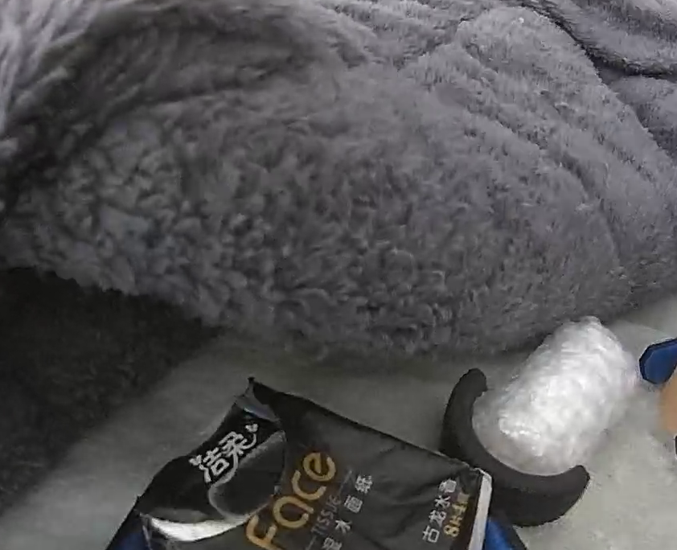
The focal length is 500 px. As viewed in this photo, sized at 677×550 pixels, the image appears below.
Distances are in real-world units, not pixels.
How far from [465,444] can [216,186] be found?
0.092 m

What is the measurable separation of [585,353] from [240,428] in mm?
109

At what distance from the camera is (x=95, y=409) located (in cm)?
11.6

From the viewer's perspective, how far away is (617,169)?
0.187 metres

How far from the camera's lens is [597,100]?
0.692 feet

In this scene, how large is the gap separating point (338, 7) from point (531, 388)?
0.177m

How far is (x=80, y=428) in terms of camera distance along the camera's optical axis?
0.369 ft

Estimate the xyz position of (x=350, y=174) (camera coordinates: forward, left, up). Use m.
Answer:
(0.088, -0.002, 0.018)

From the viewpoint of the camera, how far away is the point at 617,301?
0.586 feet

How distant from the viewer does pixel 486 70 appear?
0.204 m

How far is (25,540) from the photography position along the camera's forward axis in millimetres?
86

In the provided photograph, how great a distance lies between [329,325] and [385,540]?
48mm

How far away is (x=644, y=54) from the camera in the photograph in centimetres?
28.3

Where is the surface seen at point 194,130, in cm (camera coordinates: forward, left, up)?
(6.8, 2.0, 2.2)

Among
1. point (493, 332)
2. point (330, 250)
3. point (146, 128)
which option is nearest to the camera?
point (146, 128)

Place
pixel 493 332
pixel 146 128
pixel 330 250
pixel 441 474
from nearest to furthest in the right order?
1. pixel 146 128
2. pixel 330 250
3. pixel 441 474
4. pixel 493 332

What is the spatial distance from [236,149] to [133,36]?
0.93 inches

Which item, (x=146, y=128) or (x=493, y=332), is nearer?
(x=146, y=128)

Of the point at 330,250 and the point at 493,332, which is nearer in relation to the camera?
the point at 330,250

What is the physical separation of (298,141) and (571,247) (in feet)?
0.360

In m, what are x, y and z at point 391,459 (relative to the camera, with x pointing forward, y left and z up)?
(0.110, -0.013, -0.043)

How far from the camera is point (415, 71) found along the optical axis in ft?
0.617
